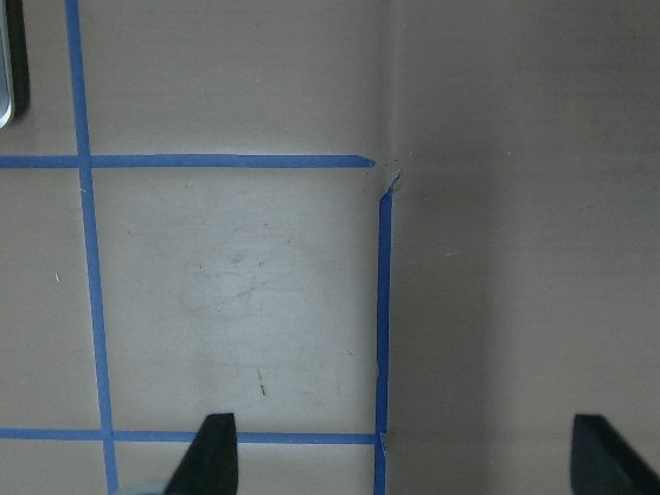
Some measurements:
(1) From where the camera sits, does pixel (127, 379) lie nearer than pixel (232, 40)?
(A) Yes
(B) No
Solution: (B) No
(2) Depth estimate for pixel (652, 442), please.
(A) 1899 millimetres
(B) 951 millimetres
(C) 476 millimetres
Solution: (C) 476 millimetres
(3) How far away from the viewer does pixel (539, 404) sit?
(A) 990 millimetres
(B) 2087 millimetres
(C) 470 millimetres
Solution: (C) 470 millimetres
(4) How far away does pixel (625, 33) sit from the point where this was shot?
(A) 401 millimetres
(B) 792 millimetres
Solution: (A) 401 millimetres
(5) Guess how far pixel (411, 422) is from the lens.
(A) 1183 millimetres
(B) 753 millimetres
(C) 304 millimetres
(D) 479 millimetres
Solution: (D) 479 millimetres
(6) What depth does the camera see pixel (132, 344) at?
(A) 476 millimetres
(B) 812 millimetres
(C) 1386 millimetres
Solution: (A) 476 millimetres
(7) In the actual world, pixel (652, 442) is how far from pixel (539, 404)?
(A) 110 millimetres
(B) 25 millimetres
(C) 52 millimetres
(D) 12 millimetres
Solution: (A) 110 millimetres
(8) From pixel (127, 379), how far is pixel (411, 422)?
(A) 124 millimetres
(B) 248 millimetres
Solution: (B) 248 millimetres
